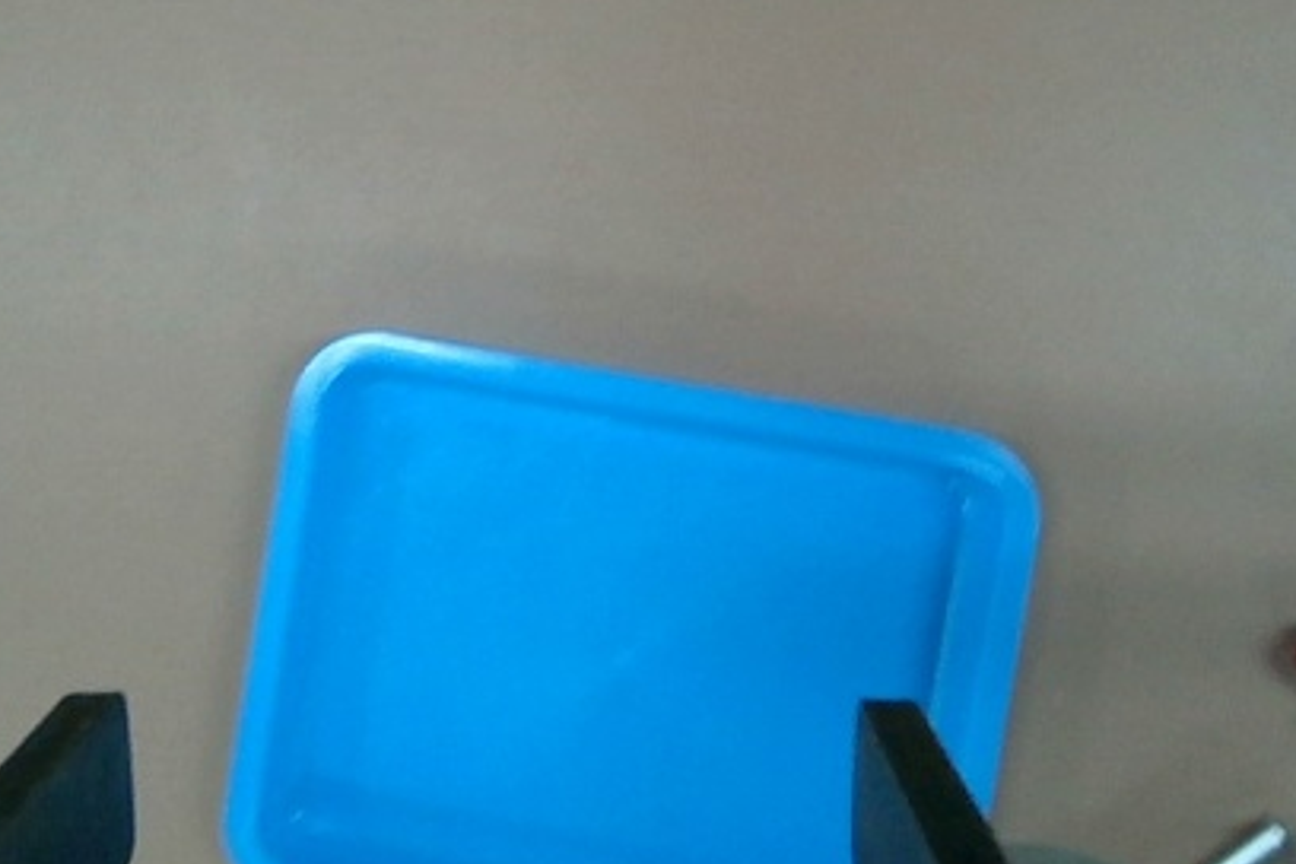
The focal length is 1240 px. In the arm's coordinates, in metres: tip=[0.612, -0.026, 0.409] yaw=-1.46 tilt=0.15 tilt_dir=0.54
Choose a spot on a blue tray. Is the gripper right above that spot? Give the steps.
Blue tray: pixel (582, 614)
Going straight down, the gripper lands at: (604, 476)
Error right in the image ~ -0.012 m
Error up in the image ~ -0.064 m
Image right, in the arm's axes = (cos(yaw), sin(yaw)) = (cos(-1.46), sin(-1.46)) = (0.111, -0.994)
Image up, in the arm's axes = (-sin(yaw), cos(yaw)) = (0.994, 0.111)
Move = error right * image right + error up * image up = -0.012 * (0.111, -0.994) + (-0.064) * (0.994, 0.111) = (-0.065, 0.005) m
New position = tip + move = (0.612, -0.026) + (-0.065, 0.005) = (0.547, -0.021) m
Length of the move = sqrt((-0.065)**2 + 0.005**2) = 0.065 m
Lined up (within 0.02 m)? 0.065 >= 0.02, so no
